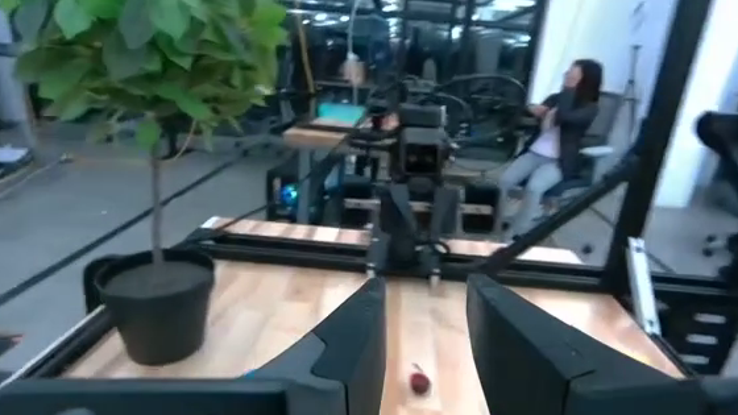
Q1. How far back from the lens is the spot at (x=435, y=374) in m? Use a full sentence.
A1. From the look of it, the spot at (x=435, y=374) is 0.51 m from the camera.

Q2. closer to camera: the spot at (x=651, y=16) or the spot at (x=556, y=260)? Use a full sentence.
A2. Of the two, the spot at (x=651, y=16) and the spot at (x=556, y=260), the one nearest the camera is the spot at (x=556, y=260).

Q3. Tell me how far it is between the spot at (x=435, y=374) and the spot at (x=23, y=152). Measure in m. Use a full sentence.
A3. The spot at (x=23, y=152) lies at a distance from the spot at (x=435, y=374) of about 4.30 m.

Q4. Is the spot at (x=624, y=57) or the spot at (x=144, y=199) the nearer one? Use a full sentence.
A4. In the depth comparison of the spot at (x=624, y=57) and the spot at (x=144, y=199), the closer one is the spot at (x=144, y=199).

